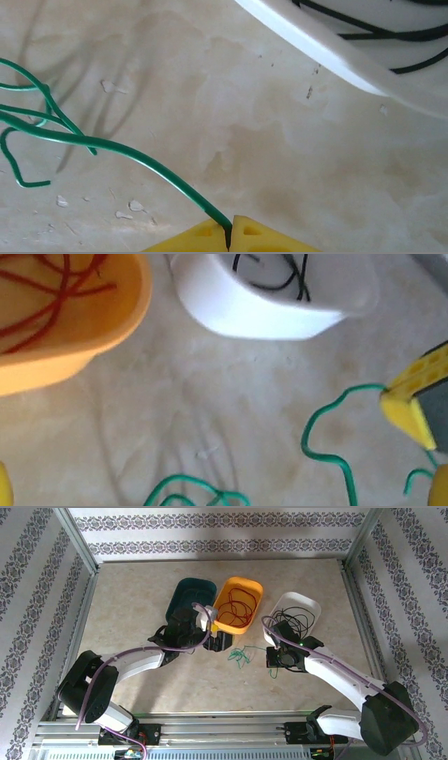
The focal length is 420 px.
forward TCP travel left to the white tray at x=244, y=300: 17.0cm
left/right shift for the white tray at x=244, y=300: right: 1.6cm
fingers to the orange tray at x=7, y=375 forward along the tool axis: 7.5cm
